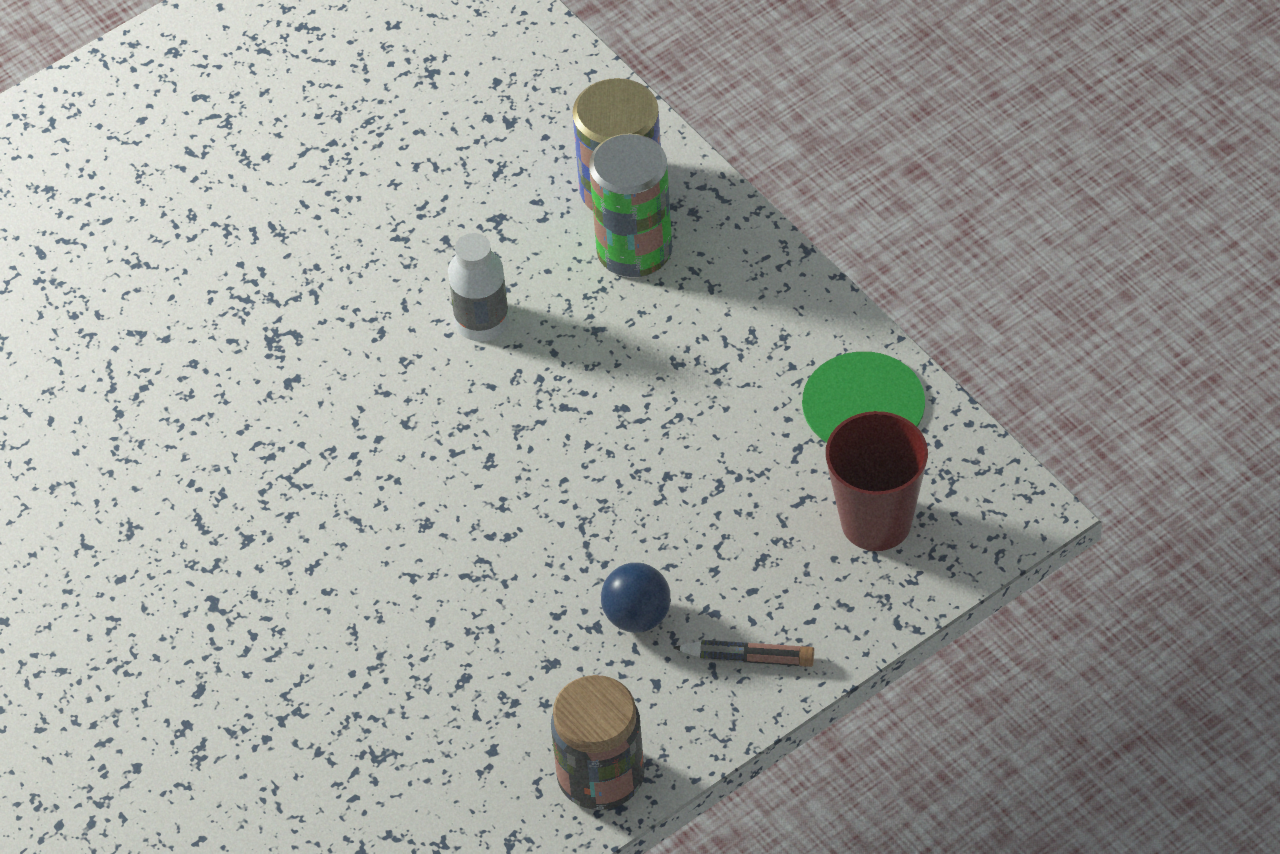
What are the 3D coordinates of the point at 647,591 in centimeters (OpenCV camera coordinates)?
(0.6, 13.2, 320.8)

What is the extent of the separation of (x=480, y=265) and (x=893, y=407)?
367mm

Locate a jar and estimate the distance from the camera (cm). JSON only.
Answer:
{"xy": [597, 742], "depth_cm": 307.2}

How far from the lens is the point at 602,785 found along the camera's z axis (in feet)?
10.220

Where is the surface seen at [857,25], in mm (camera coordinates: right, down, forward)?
(258, -476, 4753)

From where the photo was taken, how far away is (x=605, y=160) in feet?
11.103

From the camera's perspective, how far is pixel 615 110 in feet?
11.261

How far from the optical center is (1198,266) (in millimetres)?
4516

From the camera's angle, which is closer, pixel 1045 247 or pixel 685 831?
pixel 685 831

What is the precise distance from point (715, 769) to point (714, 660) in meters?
0.102

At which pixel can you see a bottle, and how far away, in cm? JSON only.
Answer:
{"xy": [478, 289], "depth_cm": 337.4}

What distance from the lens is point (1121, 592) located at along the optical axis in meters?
4.262

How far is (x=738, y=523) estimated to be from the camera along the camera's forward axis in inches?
130.19

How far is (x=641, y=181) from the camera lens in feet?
11.053

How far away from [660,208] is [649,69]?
1345 mm

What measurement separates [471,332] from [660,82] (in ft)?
4.403

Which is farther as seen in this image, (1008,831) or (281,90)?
(1008,831)

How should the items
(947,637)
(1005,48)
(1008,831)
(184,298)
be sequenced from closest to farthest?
(947,637)
(184,298)
(1008,831)
(1005,48)

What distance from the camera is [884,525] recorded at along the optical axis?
10.647 ft
